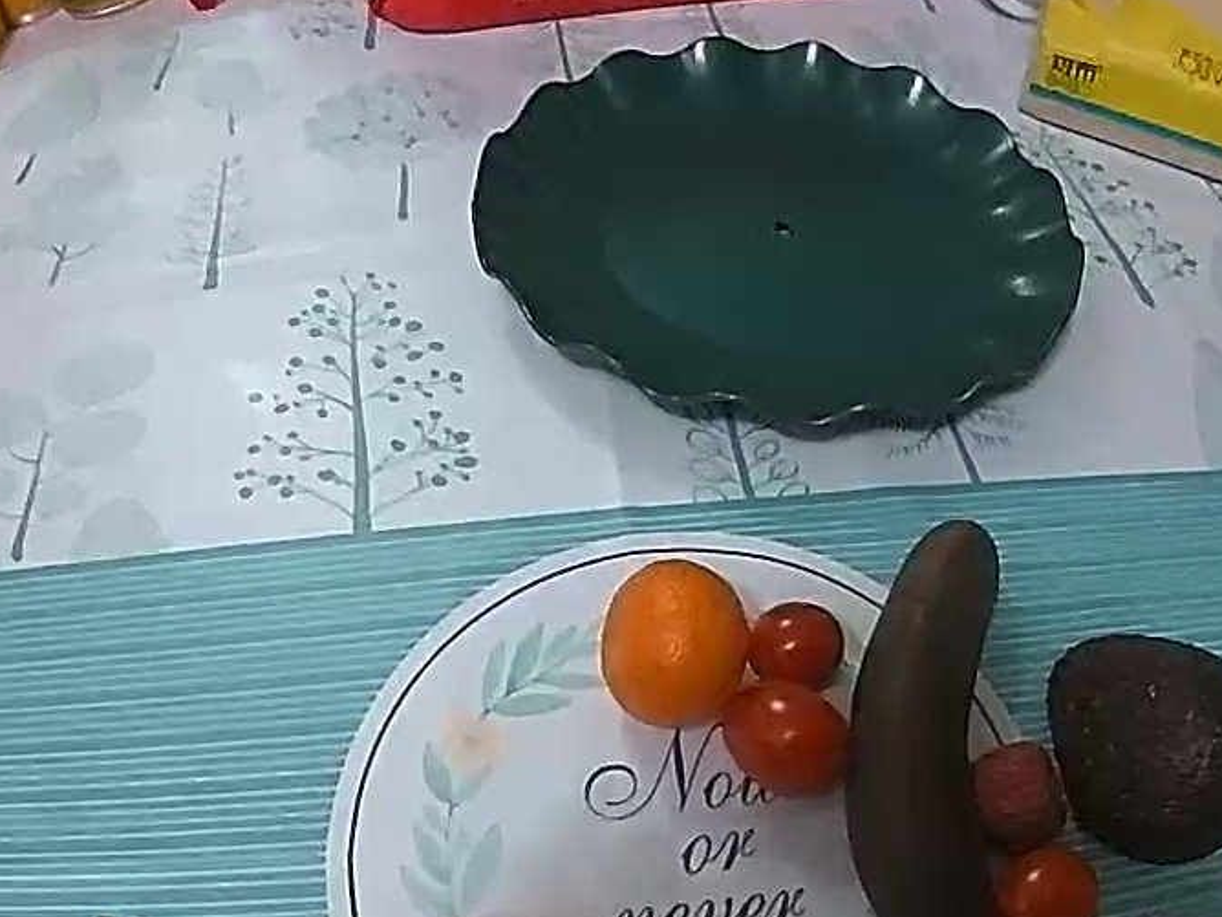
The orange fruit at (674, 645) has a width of 39 mm.
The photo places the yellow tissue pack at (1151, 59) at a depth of 446 mm.
